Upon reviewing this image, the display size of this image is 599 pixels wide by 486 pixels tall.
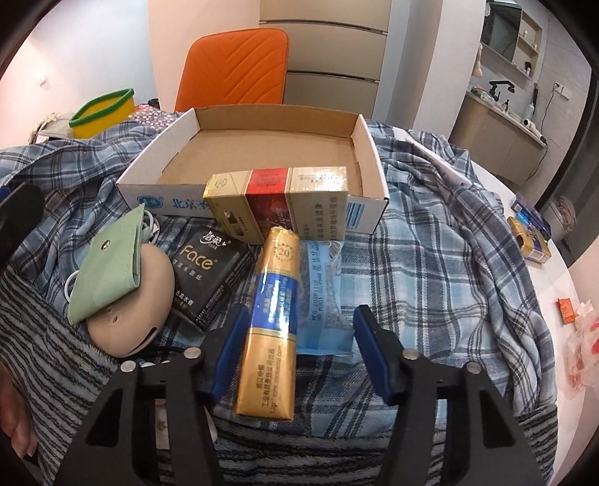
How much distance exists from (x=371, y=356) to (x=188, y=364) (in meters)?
0.07

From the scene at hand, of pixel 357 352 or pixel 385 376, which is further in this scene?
pixel 357 352

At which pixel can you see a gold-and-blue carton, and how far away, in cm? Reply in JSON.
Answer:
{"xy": [273, 318], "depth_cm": 9.3}

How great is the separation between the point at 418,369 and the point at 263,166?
233 millimetres

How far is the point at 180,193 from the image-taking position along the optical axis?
16.6cm

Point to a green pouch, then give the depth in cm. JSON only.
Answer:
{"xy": [109, 262], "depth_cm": 11.4}

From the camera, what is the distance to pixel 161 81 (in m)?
1.11

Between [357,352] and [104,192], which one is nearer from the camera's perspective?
[357,352]

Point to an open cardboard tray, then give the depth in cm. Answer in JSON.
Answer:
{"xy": [262, 150], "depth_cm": 26.0}

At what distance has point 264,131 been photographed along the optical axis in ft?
0.95

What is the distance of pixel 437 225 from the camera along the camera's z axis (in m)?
0.19

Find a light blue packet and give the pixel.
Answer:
(326, 292)

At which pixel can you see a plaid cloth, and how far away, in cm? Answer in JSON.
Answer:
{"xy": [431, 239], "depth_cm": 19.2}

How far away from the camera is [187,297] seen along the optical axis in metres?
0.12

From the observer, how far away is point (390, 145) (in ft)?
0.93

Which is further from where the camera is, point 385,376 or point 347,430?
point 347,430

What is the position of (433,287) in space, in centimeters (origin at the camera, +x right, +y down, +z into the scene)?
(10.8, 3.0, 16.0)

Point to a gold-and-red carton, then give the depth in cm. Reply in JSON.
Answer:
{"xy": [277, 202], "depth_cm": 13.5}

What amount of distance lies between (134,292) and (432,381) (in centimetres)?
14.6

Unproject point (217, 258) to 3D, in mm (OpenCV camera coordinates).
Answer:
(-52, 5, 142)

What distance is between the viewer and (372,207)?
0.546 feet

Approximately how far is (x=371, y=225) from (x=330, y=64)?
0.92 meters

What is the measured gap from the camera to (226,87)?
0.49 m
